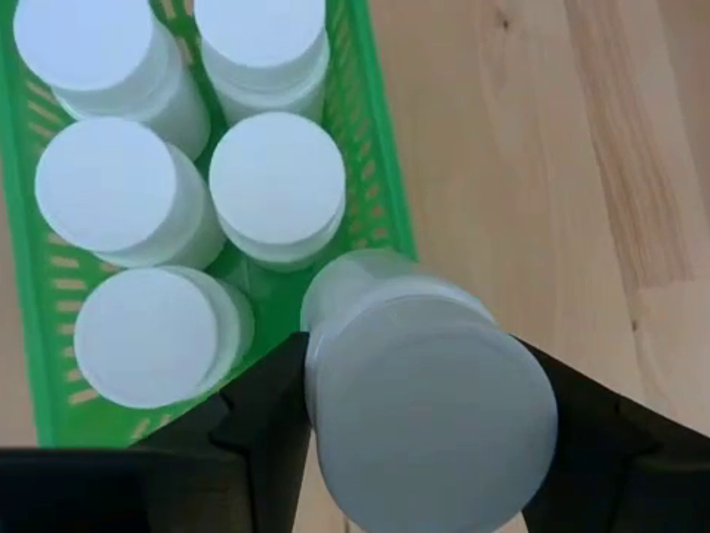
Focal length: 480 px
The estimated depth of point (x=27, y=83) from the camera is 13.5 centimeters.
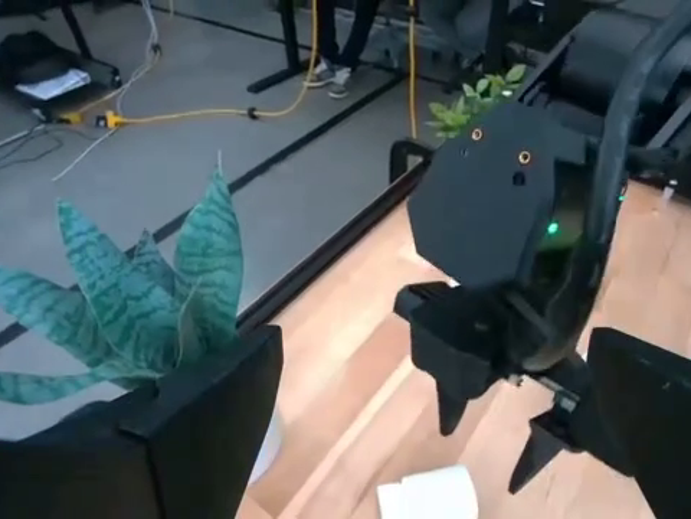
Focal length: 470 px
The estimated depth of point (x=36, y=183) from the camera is 227.8 centimeters.
